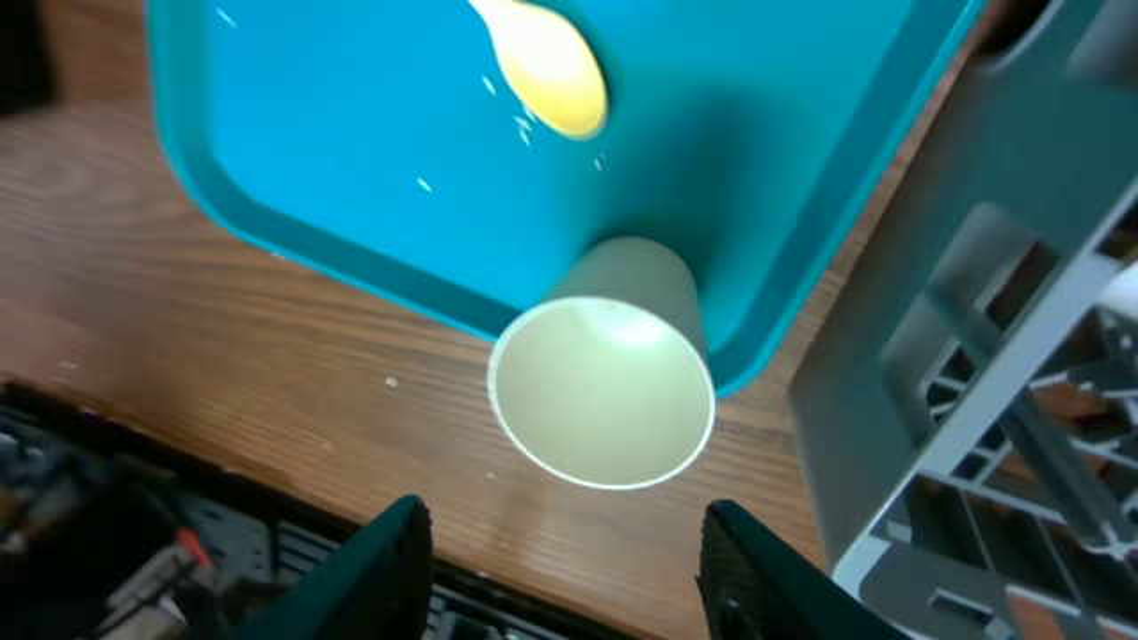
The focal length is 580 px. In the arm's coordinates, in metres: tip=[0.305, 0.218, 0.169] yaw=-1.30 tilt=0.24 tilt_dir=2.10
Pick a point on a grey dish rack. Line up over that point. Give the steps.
Grey dish rack: at (1014, 340)
Spot straight below the gripper: (639, 287)
Error right in the image: about 0.090 m
Error up in the image: about 0.008 m (as if seen from straight overhead; perspective puts the point's pixel below the landing spot)
Image right, in the arm's axes = (cos(yaw), sin(yaw)) = (cos(-1.30), sin(-1.30)) = (0.267, -0.964)
Image up, in the arm's axes = (-sin(yaw), cos(yaw)) = (0.964, 0.267)
Move = error right * image right + error up * image up = 0.090 * (0.267, -0.964) + 0.008 * (0.964, 0.267) = (0.032, -0.085) m
New position = tip + move = (0.305, 0.218) + (0.032, -0.085) = (0.337, 0.133) m
Length of the move = sqrt(0.032^2 + (-0.085)^2) = 0.091 m
Already lined up (within 0.02 m)? 0.091 >= 0.02, so no
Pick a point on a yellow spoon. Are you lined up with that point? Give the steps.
Yellow spoon: at (543, 52)
Spot straight below the gripper: (639, 287)
Error right in the image: about -0.048 m
Error up in the image: about 0.062 m
Image right, in the arm's axes = (cos(yaw), sin(yaw)) = (cos(-1.30), sin(-1.30)) = (0.267, -0.964)
Image up, in the arm's axes = (-sin(yaw), cos(yaw)) = (0.964, 0.267)
Move = error right * image right + error up * image up = -0.048 * (0.267, -0.964) + 0.062 * (0.964, 0.267) = (0.047, 0.063) m
New position = tip + move = (0.305, 0.218) + (0.047, 0.063) = (0.352, 0.281) m
Length of the move = sqrt(0.047^2 + 0.063^2) = 0.079 m
Lined up (within 0.02 m)? 0.079 >= 0.02, so no
